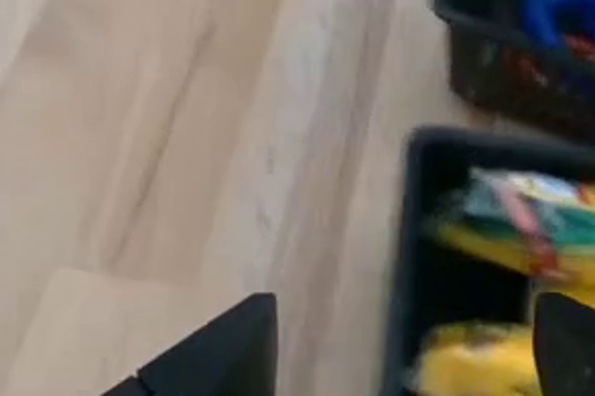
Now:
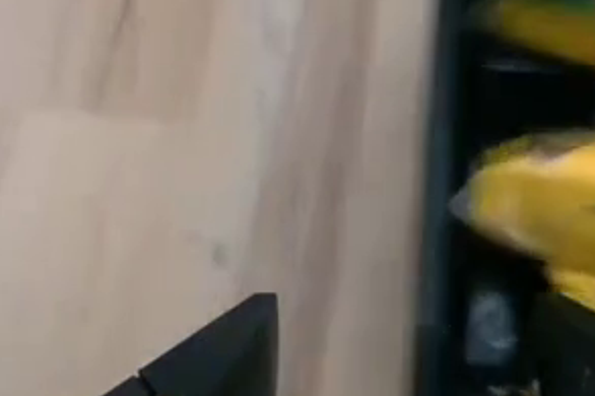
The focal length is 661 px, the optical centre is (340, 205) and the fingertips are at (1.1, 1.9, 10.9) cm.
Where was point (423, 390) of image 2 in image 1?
out of view
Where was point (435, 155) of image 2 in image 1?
[395, 327]
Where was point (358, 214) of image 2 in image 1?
[326, 371]
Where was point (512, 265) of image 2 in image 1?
out of view
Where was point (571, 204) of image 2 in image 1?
[496, 382]
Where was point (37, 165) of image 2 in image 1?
[60, 315]
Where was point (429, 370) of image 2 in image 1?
out of view
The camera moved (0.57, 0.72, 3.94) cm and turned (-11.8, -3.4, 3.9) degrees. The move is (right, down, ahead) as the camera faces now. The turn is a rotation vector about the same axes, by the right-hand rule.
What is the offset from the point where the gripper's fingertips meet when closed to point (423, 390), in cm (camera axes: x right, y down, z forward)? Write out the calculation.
In image 1: out of view, so can't triangulate
Estimated depth ≈ 10.8 cm
Right of the camera = (x − centre x) × depth / focal length = (423 − 340) × 10.8 / 661 = 1.4 cm
Down from the camera = (y − centre y) × depth / focal length = (390 − 205) × 10.8 / 661 = 3.0 cm
From the fingertips = (right, down, depth) − fingertips = (1.4, 3.0, 10.8) − (1.1, 1.9, 10.9) = (0.3, 1.1, -0.1) cm
Between the fingers? maybe
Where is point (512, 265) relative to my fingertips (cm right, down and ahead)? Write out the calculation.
In image 1: out of view, so can't triangulate
Estimated depth ≈ 15.1 cm
Right of the camera = (x − centre x) × depth / focal length = (512 − 340) × 15.1 / 661 = 3.9 cm
Down from the camera = (y − centre y) × depth / focal length = (265 − 205) × 15.1 / 661 = 1.4 cm
From the fingertips = (right, down, depth) − fingertips = (3.9, 1.4, 15.1) − (1.1, 1.9, 10.9) = (2.8, -0.5, 4.2) cm
Between the fingers? no
